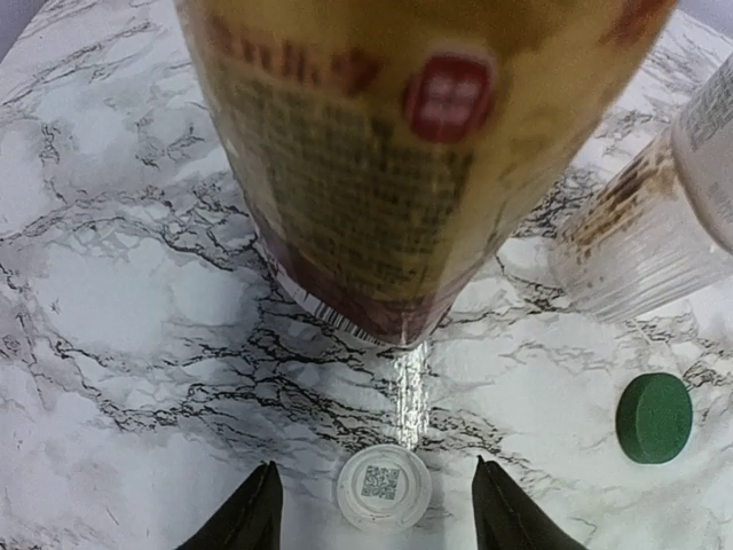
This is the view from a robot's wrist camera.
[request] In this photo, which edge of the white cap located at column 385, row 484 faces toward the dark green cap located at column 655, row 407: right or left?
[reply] right
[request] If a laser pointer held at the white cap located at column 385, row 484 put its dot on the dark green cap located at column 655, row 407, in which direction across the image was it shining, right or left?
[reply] right
